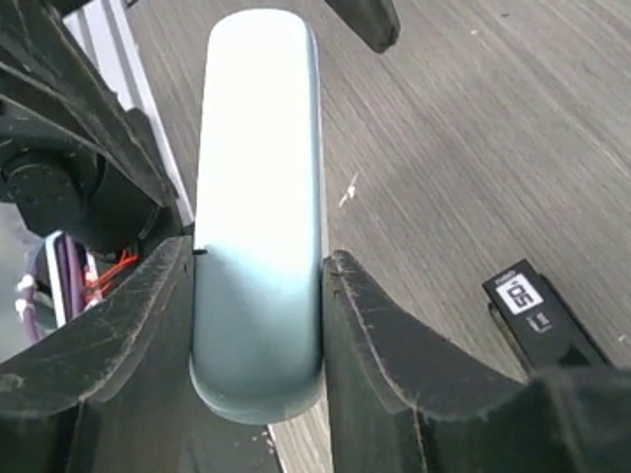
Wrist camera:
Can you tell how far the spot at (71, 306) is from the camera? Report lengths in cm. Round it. about 48 centimeters
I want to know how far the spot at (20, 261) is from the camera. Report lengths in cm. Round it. about 53 centimeters
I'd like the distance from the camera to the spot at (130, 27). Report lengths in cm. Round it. about 60 centimeters
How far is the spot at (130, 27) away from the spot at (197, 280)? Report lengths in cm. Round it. about 51 centimeters
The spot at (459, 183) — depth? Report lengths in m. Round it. about 0.38 meters
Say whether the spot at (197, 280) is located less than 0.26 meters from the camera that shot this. yep
